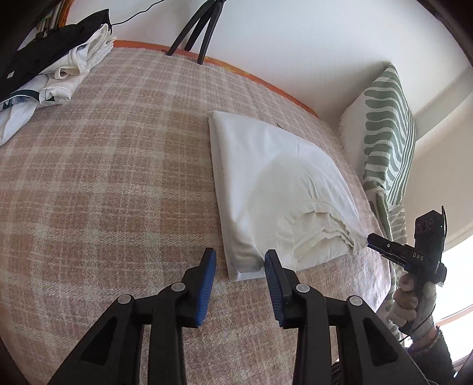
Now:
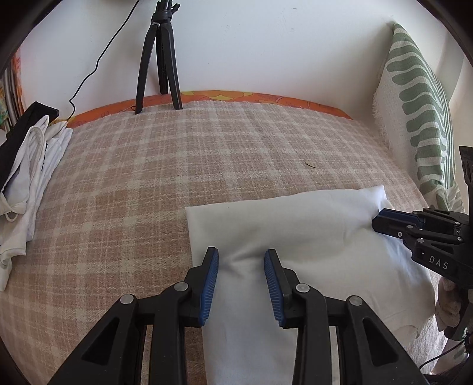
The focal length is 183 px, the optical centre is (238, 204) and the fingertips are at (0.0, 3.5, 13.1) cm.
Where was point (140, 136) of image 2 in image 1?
[172, 69]
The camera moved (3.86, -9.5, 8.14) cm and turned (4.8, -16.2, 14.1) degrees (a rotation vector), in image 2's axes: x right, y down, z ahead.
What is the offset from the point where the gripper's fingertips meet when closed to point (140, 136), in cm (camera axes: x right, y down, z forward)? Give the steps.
Match in image 1: (172, 69)
Lens distortion: too large to triangulate
Estimated depth ≈ 20.2 cm
Right of the camera ≈ -12.7 cm
Down from the camera ≈ -8.9 cm
From the fingertips = (right, down, depth) − fingertips = (-12.7, -8.9, 20.2) − (0.0, 3.5, 13.1) = (-12.7, -12.4, 7.1) cm
Between the fingers? no
